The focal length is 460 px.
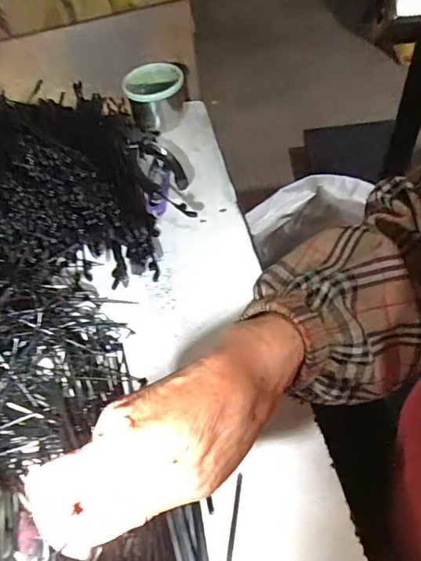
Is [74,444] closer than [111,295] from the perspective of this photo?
Yes

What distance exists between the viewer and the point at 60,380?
1.183 feet

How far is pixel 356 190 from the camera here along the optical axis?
33.57 inches

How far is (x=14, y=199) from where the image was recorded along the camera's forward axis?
0.397m

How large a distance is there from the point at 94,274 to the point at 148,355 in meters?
0.110

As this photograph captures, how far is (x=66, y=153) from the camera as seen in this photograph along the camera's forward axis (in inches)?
17.16

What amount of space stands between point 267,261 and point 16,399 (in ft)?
2.526

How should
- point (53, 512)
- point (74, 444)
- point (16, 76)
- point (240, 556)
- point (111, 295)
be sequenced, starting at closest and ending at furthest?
1. point (53, 512)
2. point (240, 556)
3. point (74, 444)
4. point (111, 295)
5. point (16, 76)

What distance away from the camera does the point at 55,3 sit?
166.0 cm

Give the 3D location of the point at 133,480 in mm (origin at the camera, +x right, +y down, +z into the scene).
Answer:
(-36, 93, 204)

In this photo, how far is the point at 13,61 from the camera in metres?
0.537

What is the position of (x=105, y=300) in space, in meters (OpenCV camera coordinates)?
(-0.097, 0.020, 0.416)

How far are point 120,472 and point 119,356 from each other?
6.85 inches

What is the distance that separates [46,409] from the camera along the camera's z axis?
349 millimetres

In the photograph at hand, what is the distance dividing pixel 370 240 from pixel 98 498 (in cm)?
21.3

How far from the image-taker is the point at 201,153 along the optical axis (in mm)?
532

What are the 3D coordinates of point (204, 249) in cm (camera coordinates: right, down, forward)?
(-0.7, -2.8, 44.5)

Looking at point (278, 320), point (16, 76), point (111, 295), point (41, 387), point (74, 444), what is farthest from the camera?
point (16, 76)

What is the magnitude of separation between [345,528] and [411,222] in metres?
0.197

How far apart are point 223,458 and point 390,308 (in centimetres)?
13.3

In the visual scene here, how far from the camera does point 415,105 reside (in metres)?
1.106

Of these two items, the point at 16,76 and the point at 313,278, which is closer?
the point at 313,278

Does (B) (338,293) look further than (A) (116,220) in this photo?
No
